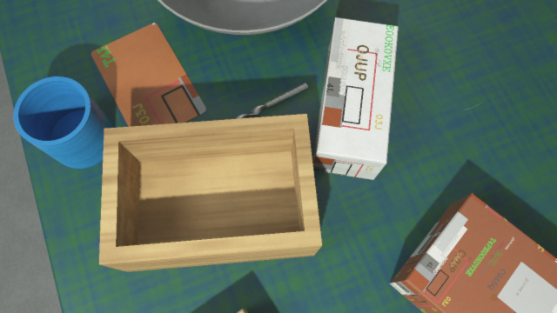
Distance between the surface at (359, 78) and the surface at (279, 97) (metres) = 0.06
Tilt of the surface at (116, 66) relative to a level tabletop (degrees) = 0
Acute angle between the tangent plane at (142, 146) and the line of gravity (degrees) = 0
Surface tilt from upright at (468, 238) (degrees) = 90
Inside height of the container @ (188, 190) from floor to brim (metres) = 0.04
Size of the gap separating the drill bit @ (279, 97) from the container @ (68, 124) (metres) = 0.07
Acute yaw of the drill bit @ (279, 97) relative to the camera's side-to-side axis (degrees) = 30
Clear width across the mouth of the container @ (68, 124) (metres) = 0.04
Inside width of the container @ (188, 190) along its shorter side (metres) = 0.06
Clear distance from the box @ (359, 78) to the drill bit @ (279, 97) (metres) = 0.01
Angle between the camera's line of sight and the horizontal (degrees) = 71
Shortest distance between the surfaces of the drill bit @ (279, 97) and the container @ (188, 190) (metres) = 0.01
